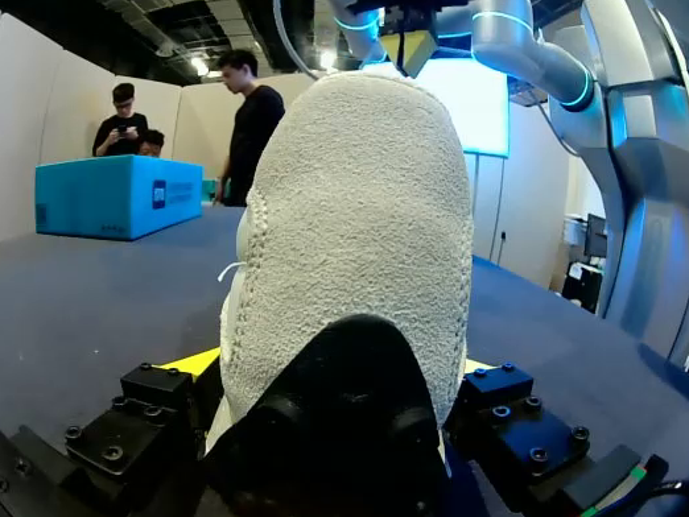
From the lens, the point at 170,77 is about 3.7 metres away.
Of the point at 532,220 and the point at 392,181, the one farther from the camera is the point at 532,220.
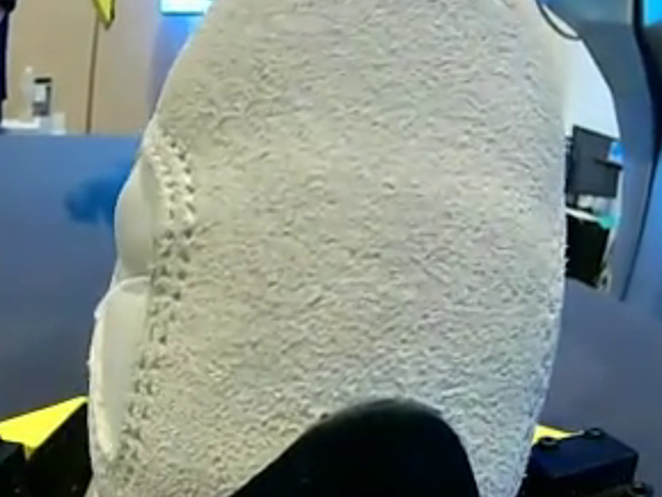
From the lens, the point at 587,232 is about 2.2 metres away.
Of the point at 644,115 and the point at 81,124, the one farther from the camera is the point at 81,124.
